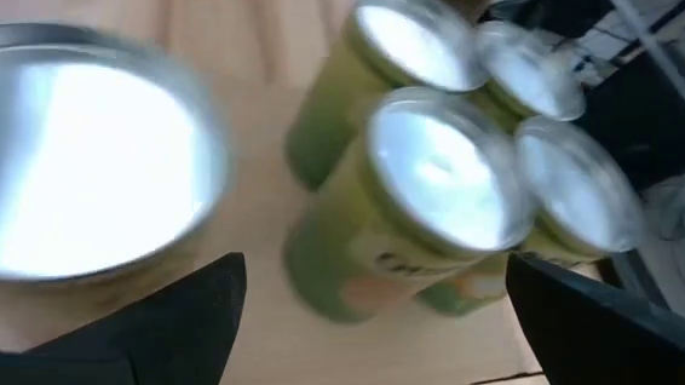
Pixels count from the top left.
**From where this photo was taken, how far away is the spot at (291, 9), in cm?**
Roughly 38.3 centimetres from the viewpoint.

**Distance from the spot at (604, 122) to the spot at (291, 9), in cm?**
Approximately 241.5 centimetres.

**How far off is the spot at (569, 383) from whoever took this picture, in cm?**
I'd say 8.1 centimetres.

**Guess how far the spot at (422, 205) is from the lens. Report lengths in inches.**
Depth: 4.9 inches.

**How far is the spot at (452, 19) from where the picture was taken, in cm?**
Roughly 20.2 centimetres.

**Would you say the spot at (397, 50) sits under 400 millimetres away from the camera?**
yes

